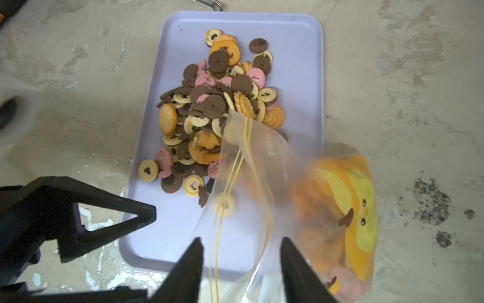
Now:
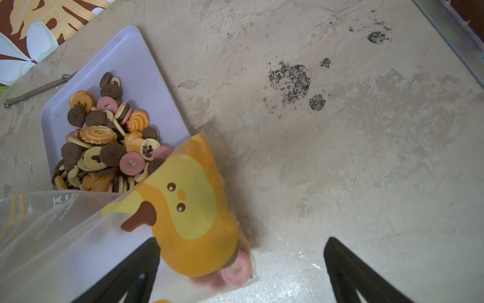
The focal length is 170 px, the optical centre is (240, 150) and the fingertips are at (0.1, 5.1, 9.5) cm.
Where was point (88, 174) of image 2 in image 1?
[208, 134]
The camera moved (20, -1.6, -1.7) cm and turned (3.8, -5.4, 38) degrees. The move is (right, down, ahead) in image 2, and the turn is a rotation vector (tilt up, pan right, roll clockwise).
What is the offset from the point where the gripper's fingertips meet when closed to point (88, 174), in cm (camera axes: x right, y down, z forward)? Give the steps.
Same point in image 1: (208, 134)
Lens distortion: small
Corrected for the turn = (208, 134) rotated by (-3.8, 5.4, -38) degrees = (224, 162)
Parallax in x = 224 − 88 = 136 px
Pixels from centre = 224 − 240 = -16 px
Depth = (focal length × move right − pixels from centre × move ahead) / parallax = (170 × 20 − (-16) × (-1.7)) / 136 = (3400 − 27.2) / 136 = 3372.8 / 136 = 24.8 cm
Right of the camera ≈ -22.3 cm
Down from the camera ≈ 3.3 cm
From the fingertips = (right, down, depth) − fingertips = (-22.3, 3.3, 24.8) − (0.1, 5.1, 9.5) = (-22.4, -1.8, 15.3) cm
Between the fingers? no
